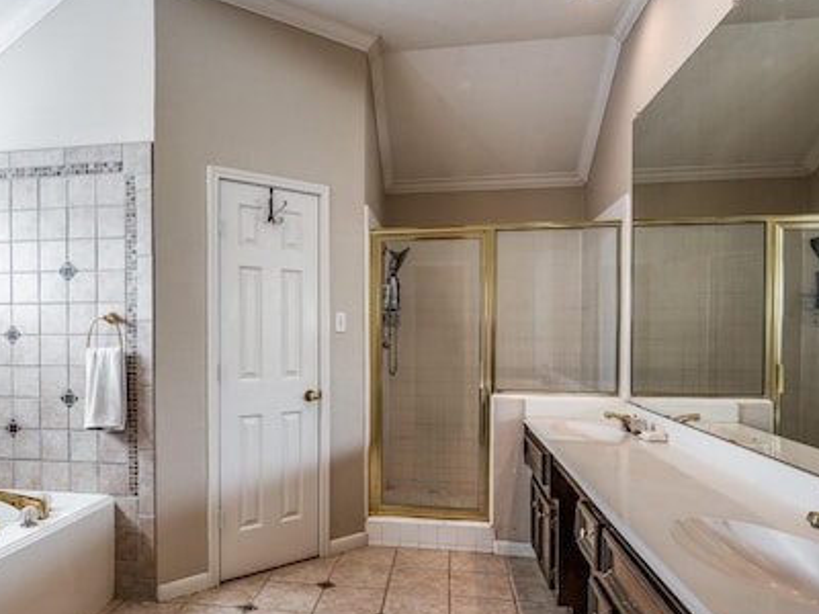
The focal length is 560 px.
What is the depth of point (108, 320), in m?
2.569
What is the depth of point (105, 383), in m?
2.494
